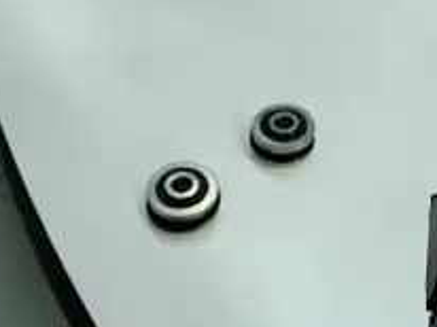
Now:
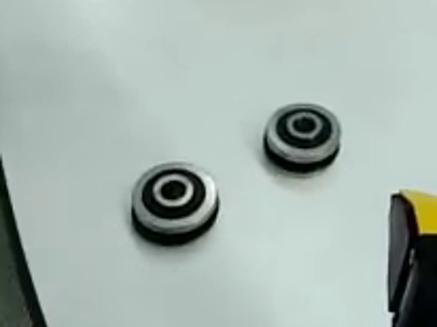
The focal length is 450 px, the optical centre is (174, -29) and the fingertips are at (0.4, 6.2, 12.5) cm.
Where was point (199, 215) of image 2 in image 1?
[204, 204]
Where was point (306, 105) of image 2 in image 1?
[285, 105]
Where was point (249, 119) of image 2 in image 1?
[234, 119]
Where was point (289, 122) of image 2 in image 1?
[271, 120]
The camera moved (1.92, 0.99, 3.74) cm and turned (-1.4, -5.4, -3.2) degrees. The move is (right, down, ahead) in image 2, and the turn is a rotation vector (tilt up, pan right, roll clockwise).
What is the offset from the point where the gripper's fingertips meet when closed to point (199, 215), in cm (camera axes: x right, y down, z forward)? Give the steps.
In image 1: (204, 204)
Lens distortion: significant, but it mostly cancels in the depth
With the camera's turn undone = (204, 204) rotated by (1.4, 5.4, 3.2) degrees = (234, 195)
Parallax in x = 234 - 199 = 35 px
Pixels from centre = 234 - 174 = 60 px
Depth = (focal length * move right - pixels from centre * move ahead) / parallax = (450 * 1.92 - 60 * 3.74) / 35 = (864 - 224.4) / 35 = 639.6 / 35 = 18.3 cm
Right of the camera ≈ 1.1 cm
Down from the camera ≈ 11.1 cm
Offset = (right, down, depth) - fingertips = (1.1, 11.1, 18.3) - (0.4, 6.2, 12.5) = (0.7, 4.9, 5.8) cm
Is that point where the fingertips would close? no
